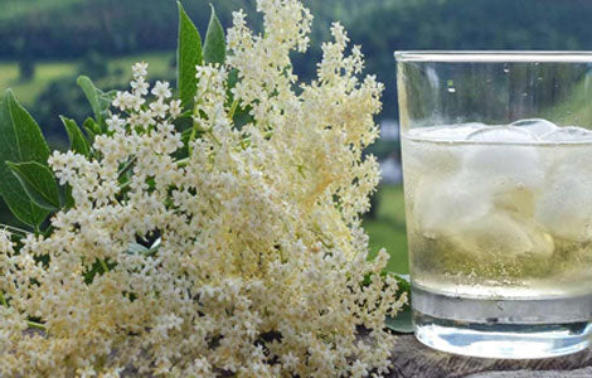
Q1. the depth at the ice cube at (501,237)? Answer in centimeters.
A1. 48.0 centimeters

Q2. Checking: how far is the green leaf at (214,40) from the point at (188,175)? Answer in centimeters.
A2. 8.9 centimeters

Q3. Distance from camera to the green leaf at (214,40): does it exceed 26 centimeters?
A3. yep

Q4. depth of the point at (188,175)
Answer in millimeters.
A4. 436 millimeters

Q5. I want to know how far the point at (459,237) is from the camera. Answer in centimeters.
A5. 48.8 centimeters

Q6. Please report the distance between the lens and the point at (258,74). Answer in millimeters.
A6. 470 millimeters

